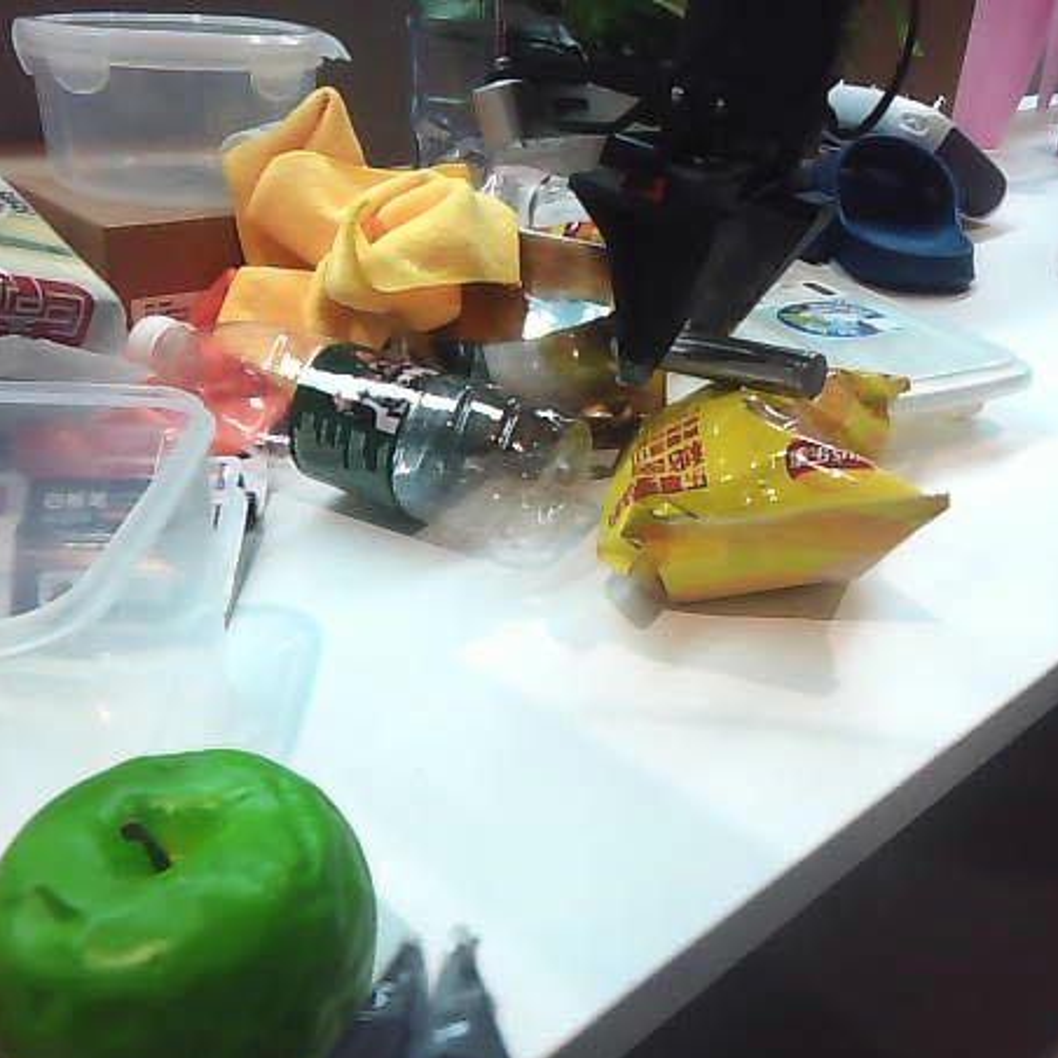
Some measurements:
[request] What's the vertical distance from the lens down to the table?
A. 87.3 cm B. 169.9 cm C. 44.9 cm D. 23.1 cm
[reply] D
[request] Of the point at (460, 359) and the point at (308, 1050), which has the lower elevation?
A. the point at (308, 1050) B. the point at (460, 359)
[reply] A
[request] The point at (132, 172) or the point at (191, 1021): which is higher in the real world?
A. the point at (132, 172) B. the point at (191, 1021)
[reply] A
